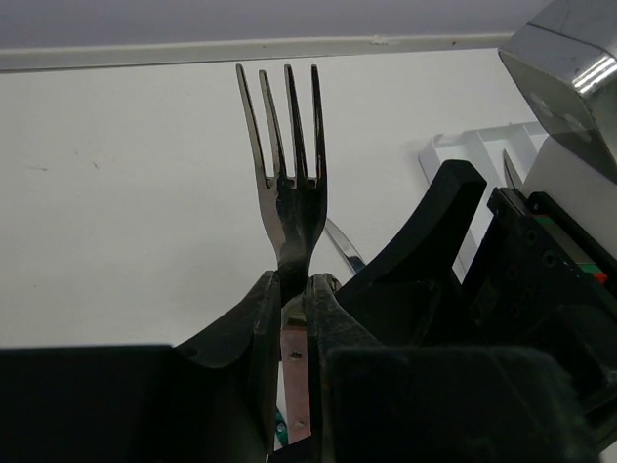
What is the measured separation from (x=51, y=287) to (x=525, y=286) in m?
0.399

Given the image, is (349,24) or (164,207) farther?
(349,24)

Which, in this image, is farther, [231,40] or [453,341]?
[231,40]

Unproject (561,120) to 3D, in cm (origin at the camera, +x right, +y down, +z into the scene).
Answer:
(7.9, -3.5, 11.8)

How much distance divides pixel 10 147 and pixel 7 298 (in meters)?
0.165

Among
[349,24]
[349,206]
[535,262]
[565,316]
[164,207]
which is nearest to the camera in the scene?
[565,316]

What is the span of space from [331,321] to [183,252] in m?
0.338

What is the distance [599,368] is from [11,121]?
53.6cm

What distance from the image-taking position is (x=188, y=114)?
467 mm

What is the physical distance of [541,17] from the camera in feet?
0.364

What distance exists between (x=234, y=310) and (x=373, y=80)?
20.49 inches

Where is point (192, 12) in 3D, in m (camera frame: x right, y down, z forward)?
(-0.144, -0.273, 0.476)

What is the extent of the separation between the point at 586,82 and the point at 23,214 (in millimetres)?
460

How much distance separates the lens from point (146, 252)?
0.394 m

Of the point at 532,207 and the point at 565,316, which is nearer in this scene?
the point at 565,316

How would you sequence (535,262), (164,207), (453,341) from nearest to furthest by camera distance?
(535,262) → (453,341) → (164,207)

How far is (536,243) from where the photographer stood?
0.127 metres

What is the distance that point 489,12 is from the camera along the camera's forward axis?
2.000 ft

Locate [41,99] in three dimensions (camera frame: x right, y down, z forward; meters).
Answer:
(-0.305, -0.151, 0.435)

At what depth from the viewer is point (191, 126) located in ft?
1.513

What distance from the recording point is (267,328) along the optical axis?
0.090 metres

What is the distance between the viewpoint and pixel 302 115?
49.8 centimetres

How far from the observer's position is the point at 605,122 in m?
0.097
